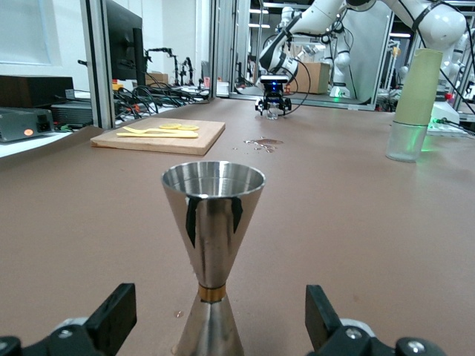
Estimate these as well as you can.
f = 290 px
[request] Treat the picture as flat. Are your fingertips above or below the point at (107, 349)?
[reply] above
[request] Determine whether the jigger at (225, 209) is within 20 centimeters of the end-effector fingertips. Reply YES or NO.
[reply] YES
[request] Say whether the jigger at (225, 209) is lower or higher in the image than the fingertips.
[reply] higher
